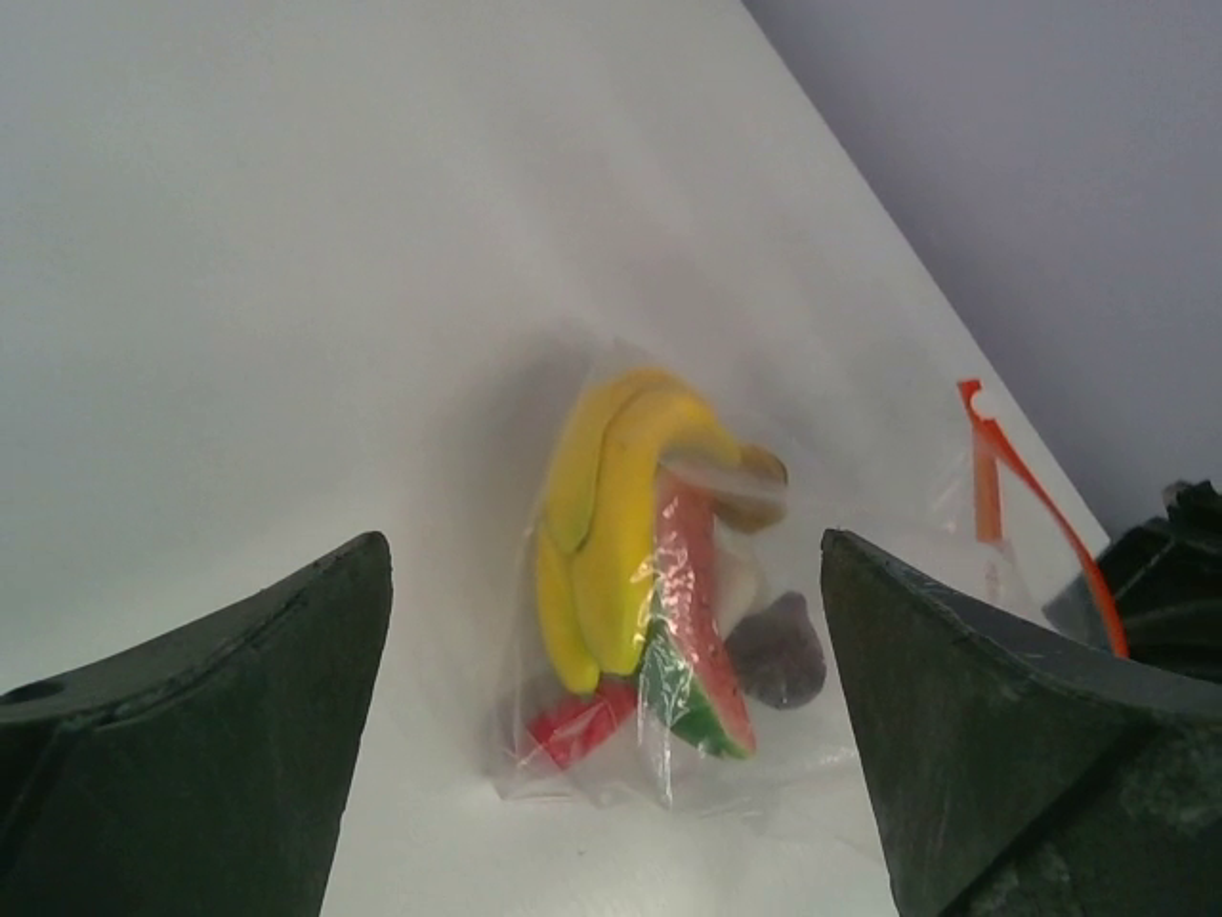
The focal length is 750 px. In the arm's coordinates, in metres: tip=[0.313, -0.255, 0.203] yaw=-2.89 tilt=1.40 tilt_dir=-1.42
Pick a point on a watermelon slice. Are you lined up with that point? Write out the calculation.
Watermelon slice: at (690, 682)
Where the gripper would land if it went straight down: (376, 706)
Error right in the image ≈ 0.117 m
Error up in the image ≈ 0.011 m
Image right, in the arm's axes = (cos(yaw), sin(yaw)) = (cos(-2.89), sin(-2.89)) = (-0.969, -0.249)
Image up, in the arm's axes = (-sin(yaw), cos(yaw)) = (0.249, -0.969)
Move = error right × image right + error up × image up = 0.117 × (-0.969, -0.249) + 0.011 × (0.249, -0.969) = (-0.111, -0.040) m
Goal = tip + move = (0.313, -0.255) + (-0.111, -0.040) = (0.202, -0.295) m
Length of the move = √((-0.111)² + (-0.040)²) = 0.118 m
Lined up (within 0.02 m)? 0.118 ≥ 0.02, so no
